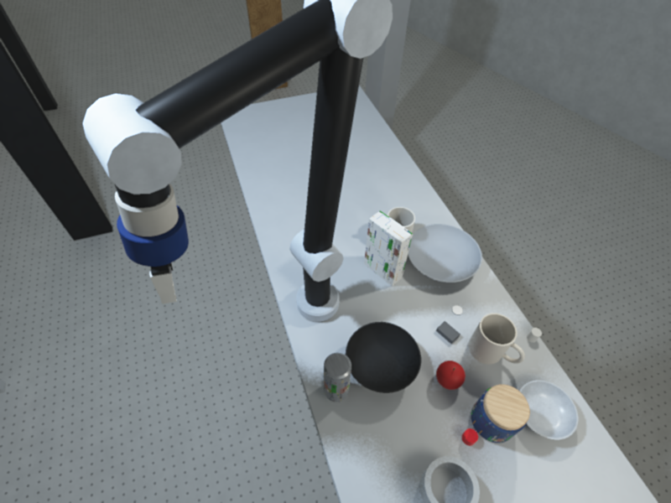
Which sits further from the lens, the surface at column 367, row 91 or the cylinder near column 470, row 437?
surface at column 367, row 91
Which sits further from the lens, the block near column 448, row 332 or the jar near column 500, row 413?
block
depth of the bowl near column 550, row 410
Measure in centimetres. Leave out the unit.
88
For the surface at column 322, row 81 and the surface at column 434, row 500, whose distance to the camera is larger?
surface at column 434, row 500
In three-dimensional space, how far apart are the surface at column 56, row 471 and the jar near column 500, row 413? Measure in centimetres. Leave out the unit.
145
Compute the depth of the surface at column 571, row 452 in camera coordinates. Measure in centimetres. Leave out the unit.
83
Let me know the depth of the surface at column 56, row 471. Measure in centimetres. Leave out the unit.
140
